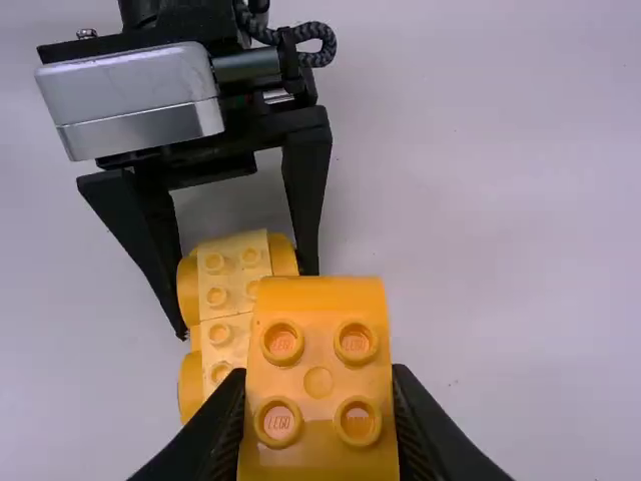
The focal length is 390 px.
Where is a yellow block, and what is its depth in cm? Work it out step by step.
Pixel: (318, 411)
Edges: (246, 379), (391, 379)
Apparent span = 391 - 246 = 145 px
Physical span: about 3.1 cm
Distance from the camera = focal length * physical span / apparent span = 390 * 3.1 / 145 = 8.3 cm
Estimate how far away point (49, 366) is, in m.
0.191
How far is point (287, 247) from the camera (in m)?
0.178
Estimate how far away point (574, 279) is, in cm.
20.8
